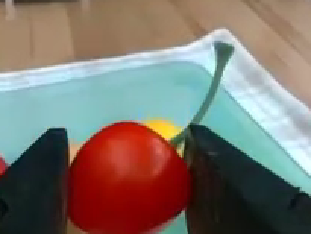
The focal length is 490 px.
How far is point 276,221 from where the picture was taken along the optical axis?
6.9 cm

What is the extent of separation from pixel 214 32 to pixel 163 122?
211mm

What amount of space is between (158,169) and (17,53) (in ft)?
1.542

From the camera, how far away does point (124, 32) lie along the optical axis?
1.913ft

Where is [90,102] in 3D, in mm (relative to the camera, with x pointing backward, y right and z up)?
(-361, -49, 11)

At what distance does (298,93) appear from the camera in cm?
48.2

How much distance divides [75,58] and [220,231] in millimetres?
464

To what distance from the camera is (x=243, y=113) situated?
12.90 inches

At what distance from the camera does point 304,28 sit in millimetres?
606

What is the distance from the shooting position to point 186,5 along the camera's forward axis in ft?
2.166

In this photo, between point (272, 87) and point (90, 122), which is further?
point (272, 87)

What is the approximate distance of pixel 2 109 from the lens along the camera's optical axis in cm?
33.5

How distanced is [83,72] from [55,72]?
0.030 meters

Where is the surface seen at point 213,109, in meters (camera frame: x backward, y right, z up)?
(-0.360, 0.039, 0.006)

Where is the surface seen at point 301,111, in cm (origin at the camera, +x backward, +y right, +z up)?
(-43.8, 12.0, 0.6)

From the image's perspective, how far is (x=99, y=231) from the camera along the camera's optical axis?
9.7 centimetres

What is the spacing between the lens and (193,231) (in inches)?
3.81

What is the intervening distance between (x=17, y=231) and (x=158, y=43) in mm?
513

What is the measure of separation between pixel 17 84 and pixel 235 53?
224mm
